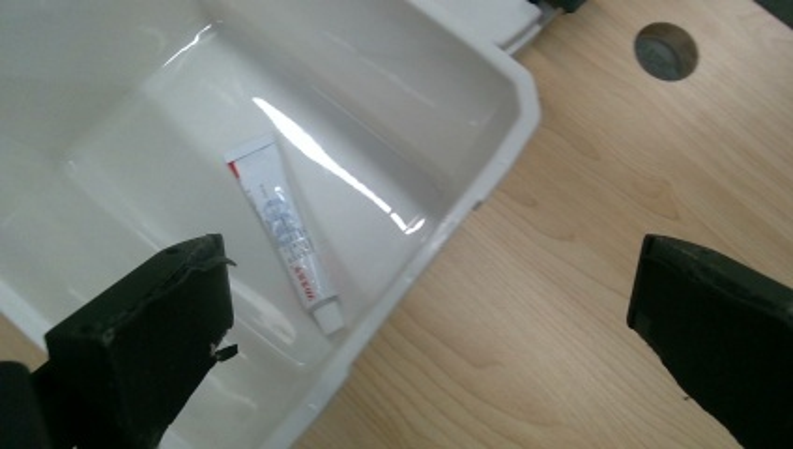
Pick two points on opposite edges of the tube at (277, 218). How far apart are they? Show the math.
Real span ≈ 13.3 cm
Opposite edges: (248, 142), (320, 329)
Span in pixels = √((320 - 248)² + (329 - 142)²) = 200 px
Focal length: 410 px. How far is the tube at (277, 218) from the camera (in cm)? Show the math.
Depth = focal length × real span / span in pixels = 410 × 13.3 / 200 = 27.3 cm
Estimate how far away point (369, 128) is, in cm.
27.8
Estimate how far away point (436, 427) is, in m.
0.244
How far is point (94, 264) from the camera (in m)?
0.252
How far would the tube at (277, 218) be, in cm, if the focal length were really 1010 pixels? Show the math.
Depth = focal length × real span / span in pixels = 1010 × 13.3 / 200 = 67.2 cm
